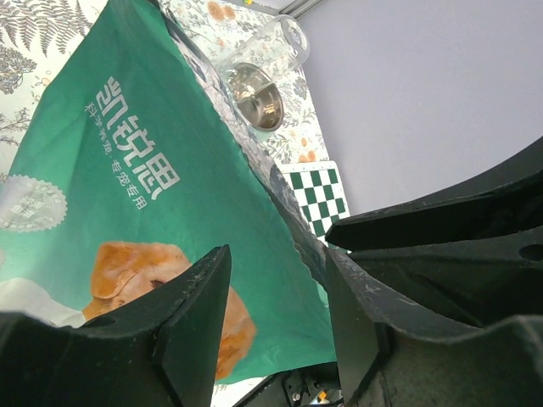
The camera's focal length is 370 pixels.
What distance is pixel [69, 33] from the camera at (metres)? Return JSON. -> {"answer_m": 0.495}
What distance is pixel [491, 153] from the camera at (metres)? Return JSON. -> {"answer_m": 0.722}
What distance is pixel [419, 124] from the camera at (metres)? Return JSON. -> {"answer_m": 0.798}
What distance is pixel [443, 310] from the camera at (metres)? Return JSON. -> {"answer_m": 0.151}
What distance is pixel [474, 82] from the camera at (metres)? Return JSON. -> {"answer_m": 0.716}
What distance is pixel [449, 143] from the camera at (metres)? Return JSON. -> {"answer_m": 0.768}
